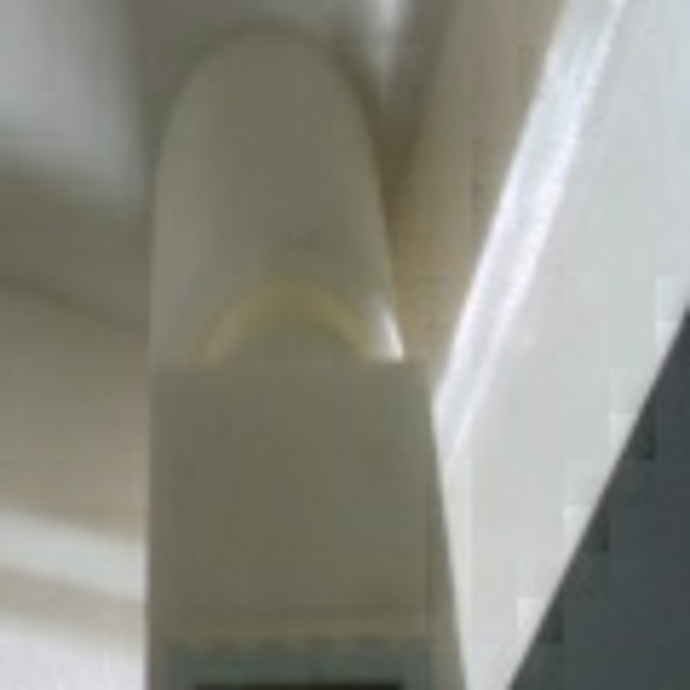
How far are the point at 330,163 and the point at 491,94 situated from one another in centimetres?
2.0

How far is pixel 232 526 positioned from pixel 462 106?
5.6cm

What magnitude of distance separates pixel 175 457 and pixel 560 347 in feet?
0.19

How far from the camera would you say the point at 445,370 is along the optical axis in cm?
12.0

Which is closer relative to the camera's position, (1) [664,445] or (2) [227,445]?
(2) [227,445]

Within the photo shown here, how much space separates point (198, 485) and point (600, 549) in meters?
0.12

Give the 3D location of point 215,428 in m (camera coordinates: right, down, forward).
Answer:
(-0.012, 0.004, 0.081)

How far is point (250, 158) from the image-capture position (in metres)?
0.11

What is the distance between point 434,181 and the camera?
12.6 centimetres

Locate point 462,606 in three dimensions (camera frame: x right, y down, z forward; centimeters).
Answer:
(1.8, 2.2, 14.0)

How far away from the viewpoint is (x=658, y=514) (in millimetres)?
181

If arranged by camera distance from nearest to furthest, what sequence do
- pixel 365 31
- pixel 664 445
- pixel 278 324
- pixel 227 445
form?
pixel 227 445, pixel 278 324, pixel 365 31, pixel 664 445

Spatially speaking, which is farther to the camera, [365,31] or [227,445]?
[365,31]

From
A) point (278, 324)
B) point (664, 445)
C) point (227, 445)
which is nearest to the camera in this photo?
point (227, 445)

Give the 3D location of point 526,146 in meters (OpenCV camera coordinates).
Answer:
(0.021, -0.013, 0.107)

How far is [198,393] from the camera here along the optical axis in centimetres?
8.2

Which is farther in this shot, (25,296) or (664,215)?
(25,296)

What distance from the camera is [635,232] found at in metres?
0.11

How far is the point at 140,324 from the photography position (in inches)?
5.53

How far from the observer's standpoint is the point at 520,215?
111 millimetres

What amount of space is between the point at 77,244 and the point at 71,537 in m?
0.03

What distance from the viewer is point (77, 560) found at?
124 millimetres

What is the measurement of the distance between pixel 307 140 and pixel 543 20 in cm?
3.0
